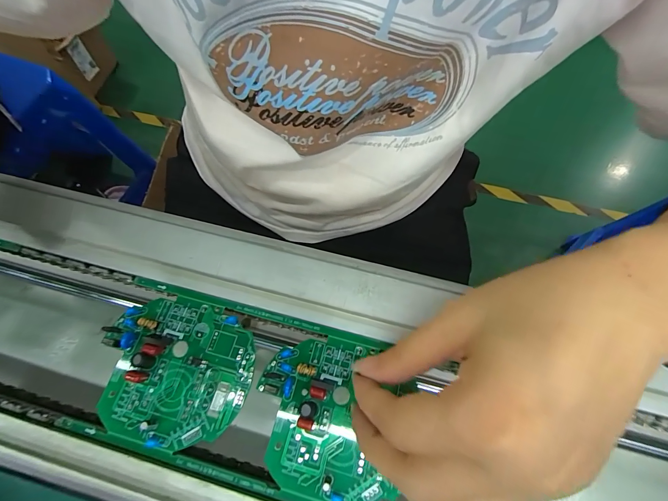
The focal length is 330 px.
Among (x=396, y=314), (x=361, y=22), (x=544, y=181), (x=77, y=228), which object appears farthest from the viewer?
(x=544, y=181)

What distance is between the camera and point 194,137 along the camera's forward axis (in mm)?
418

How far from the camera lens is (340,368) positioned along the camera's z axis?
0.202m

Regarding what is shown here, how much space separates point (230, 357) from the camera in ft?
0.673

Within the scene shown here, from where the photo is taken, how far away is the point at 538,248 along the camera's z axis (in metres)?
1.041

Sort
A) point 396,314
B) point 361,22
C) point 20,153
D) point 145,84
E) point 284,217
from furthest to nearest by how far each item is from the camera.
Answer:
1. point 145,84
2. point 20,153
3. point 284,217
4. point 396,314
5. point 361,22

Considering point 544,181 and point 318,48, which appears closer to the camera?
point 318,48

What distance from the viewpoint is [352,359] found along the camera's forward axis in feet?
0.668

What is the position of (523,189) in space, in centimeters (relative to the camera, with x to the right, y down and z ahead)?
(63.2, -20.3, 109.0)

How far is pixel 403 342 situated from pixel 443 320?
24 millimetres

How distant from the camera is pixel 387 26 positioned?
16.3cm

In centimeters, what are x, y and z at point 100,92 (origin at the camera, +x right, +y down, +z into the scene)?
(-91.4, -62.1, 127.6)

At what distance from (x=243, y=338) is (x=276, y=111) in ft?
0.497

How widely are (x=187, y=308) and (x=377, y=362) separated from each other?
0.433ft

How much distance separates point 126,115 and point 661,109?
4.892ft

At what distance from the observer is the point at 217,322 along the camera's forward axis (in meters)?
0.214

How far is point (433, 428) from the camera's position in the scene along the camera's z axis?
0.374 ft

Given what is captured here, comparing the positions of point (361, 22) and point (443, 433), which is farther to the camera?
point (361, 22)

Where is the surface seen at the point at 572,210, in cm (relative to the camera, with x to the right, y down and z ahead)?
(74.8, -12.4, 102.1)

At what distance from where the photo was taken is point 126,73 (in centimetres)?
125.2

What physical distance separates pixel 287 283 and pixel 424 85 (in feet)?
0.518

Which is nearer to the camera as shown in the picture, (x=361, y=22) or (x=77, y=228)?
(x=361, y=22)

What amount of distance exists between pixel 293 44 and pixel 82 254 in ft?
0.660
